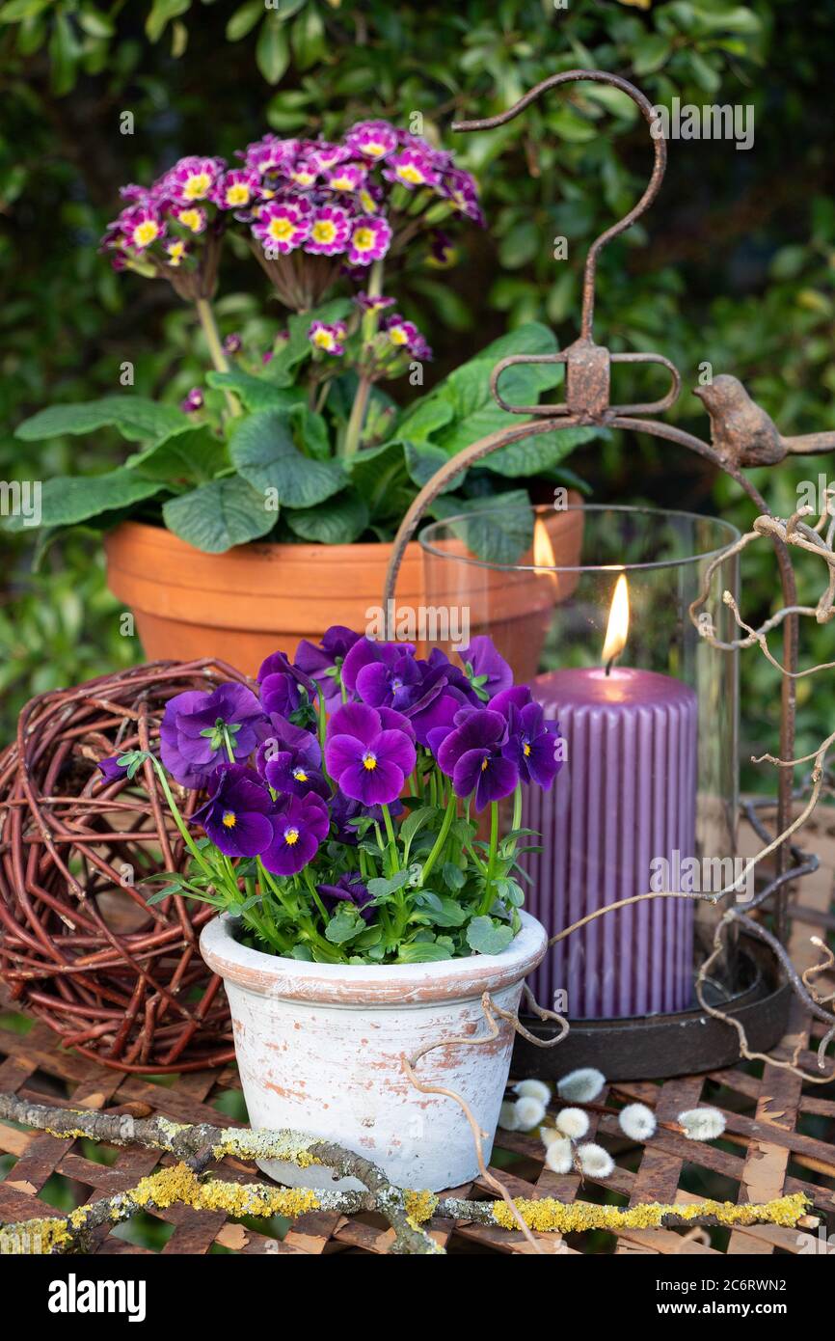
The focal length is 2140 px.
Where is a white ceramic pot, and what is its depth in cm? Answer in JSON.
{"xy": [361, 1048], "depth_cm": 73.8}
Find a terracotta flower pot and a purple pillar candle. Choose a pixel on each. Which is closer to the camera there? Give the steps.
Terracotta flower pot: at (298, 593), depth ≈ 97.3 cm
Purple pillar candle: at (614, 841), depth ≈ 85.6 cm
Compare the depths: 85.6 < 97.3
Closer: purple pillar candle
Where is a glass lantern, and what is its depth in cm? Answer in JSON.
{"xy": [612, 735], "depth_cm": 84.8}
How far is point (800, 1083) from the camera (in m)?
0.849
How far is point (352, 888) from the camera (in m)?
0.753
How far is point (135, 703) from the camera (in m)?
0.831
